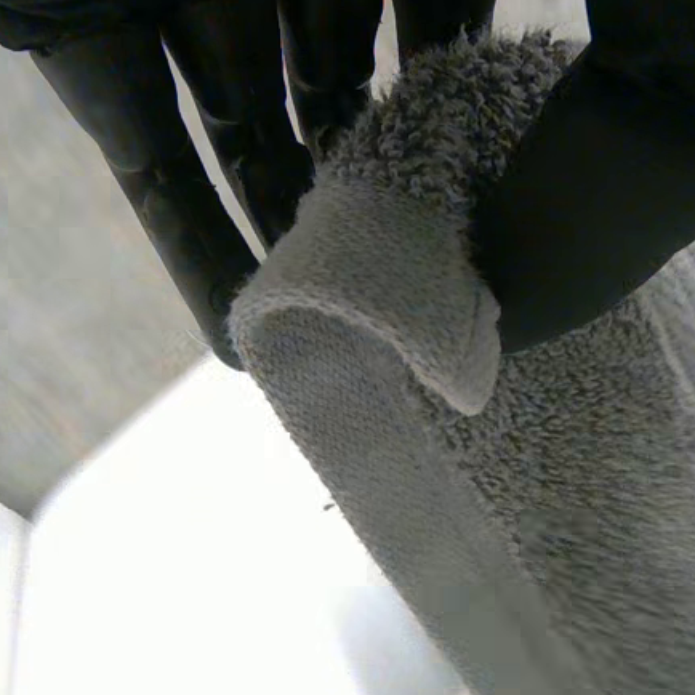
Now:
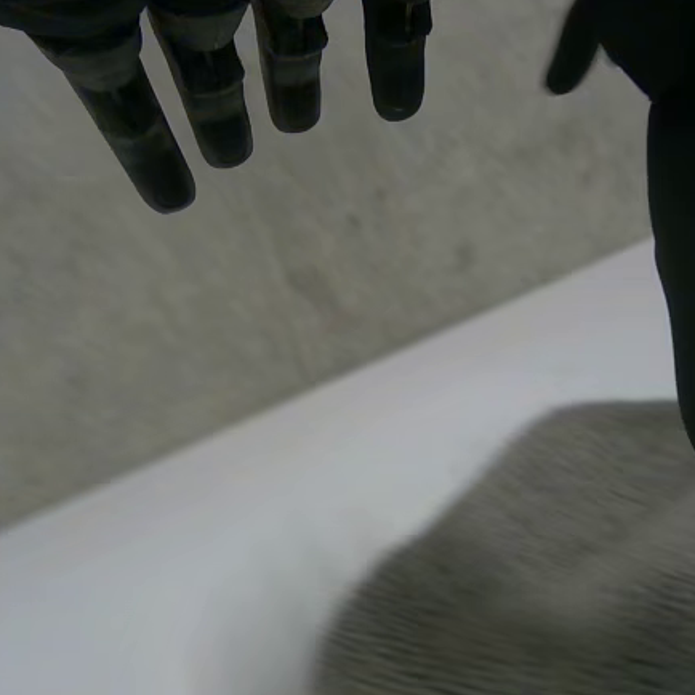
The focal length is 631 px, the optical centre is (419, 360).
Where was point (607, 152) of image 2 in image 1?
out of view
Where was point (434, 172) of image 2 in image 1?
out of view
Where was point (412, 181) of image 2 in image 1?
out of view
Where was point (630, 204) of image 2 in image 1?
out of view
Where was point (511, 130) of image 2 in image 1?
out of view
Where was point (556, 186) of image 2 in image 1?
out of view
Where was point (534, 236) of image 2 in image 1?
out of view
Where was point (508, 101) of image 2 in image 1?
out of view
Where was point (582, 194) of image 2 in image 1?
out of view
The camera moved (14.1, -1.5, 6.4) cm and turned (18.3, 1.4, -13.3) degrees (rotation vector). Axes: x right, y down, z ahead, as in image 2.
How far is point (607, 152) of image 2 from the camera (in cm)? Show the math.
Same point in image 1: out of view, so can't triangulate
Depth by eye: about 79.7 cm
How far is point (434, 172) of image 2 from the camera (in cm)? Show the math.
Same point in image 1: out of view, so can't triangulate
Depth by eye: about 69.8 cm
